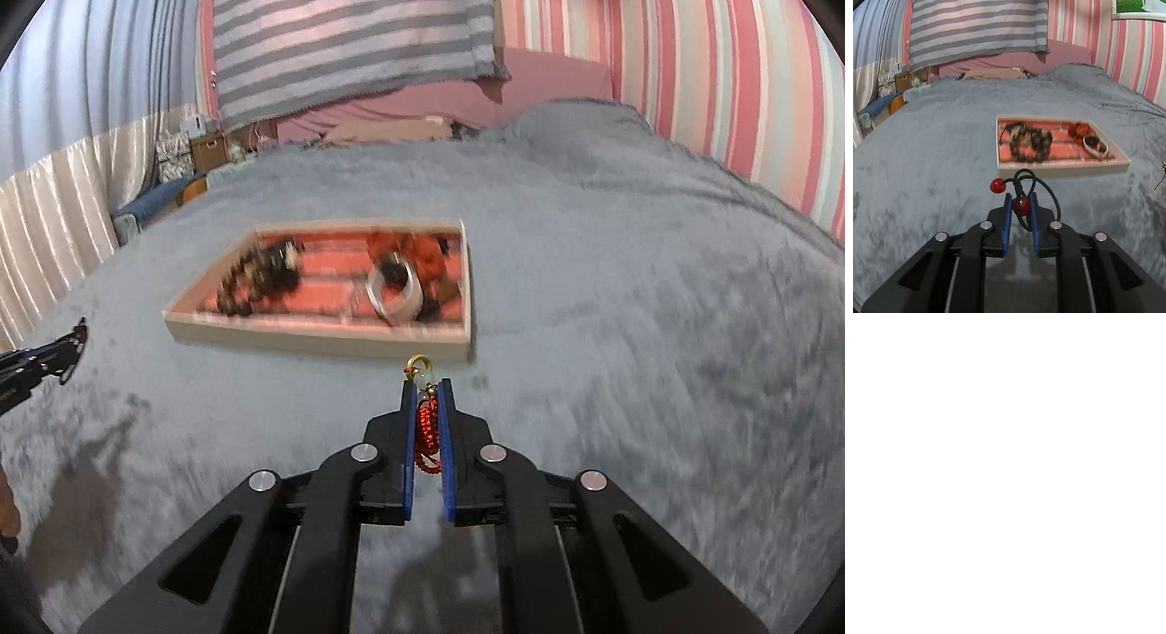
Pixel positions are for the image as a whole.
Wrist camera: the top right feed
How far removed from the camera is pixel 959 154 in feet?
1.131

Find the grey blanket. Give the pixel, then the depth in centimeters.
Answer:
(923,168), 29.7 centimeters

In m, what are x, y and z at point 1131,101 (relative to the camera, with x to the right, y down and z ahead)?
(0.674, -0.314, 0.577)

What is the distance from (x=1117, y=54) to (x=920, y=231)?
2046 mm

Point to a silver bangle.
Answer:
[1095, 146]

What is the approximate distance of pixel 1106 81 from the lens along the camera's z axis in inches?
45.02

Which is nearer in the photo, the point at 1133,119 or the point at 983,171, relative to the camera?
the point at 983,171

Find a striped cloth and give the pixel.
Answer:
[978,31]

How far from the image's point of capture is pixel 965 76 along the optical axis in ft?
4.558

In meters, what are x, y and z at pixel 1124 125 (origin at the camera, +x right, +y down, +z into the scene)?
(0.520, -0.146, 0.514)

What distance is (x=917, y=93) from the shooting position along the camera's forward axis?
55.32 inches

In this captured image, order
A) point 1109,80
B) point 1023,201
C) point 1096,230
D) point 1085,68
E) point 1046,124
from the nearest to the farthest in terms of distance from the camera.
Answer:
point 1023,201 < point 1096,230 < point 1046,124 < point 1109,80 < point 1085,68

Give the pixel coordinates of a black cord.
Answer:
(1054,195)

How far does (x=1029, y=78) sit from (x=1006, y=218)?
162.9cm

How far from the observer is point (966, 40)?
1.283m

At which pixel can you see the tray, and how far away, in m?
[1068,168], 0.271 m

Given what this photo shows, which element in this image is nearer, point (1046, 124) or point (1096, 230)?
point (1096, 230)

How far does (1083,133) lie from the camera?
379 mm

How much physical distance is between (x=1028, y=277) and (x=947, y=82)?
4.857 feet

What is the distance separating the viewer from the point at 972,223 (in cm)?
20.3

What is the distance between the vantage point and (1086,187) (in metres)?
0.262

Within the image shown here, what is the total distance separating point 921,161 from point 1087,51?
7.480 feet
